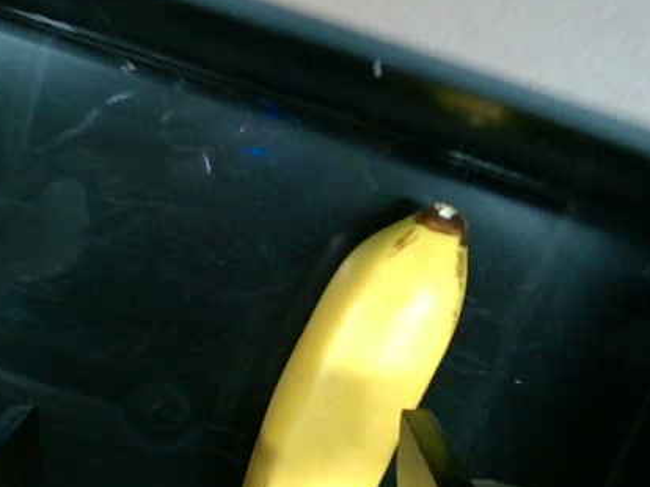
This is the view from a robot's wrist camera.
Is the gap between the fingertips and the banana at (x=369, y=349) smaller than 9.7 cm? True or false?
true
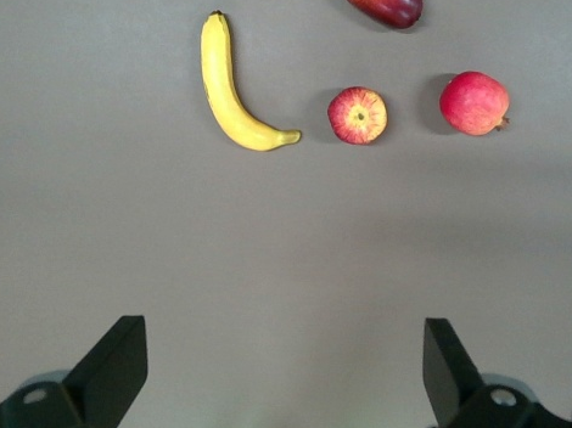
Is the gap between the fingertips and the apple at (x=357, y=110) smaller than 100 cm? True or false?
true
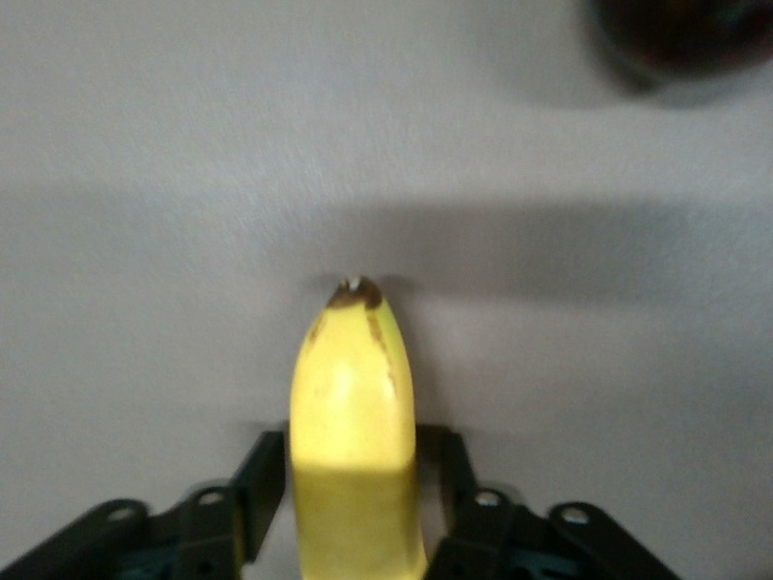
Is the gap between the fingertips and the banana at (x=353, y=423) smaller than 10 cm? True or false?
true
